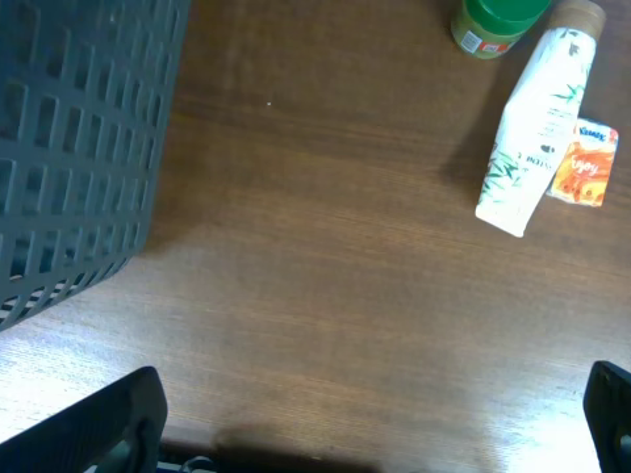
<question>Verify: TCP axis passes within 2 inches of the tube.</question>
<answer>No</answer>
<question>What is the Euclidean distance from the gripper fingertips to the orange box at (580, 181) (inches)?</question>
<answer>About 14.5 inches</answer>
<question>how far do I still have to push forward to be even with the tube
Report lengths in inches.</question>
<answer>About 12.8 inches</answer>
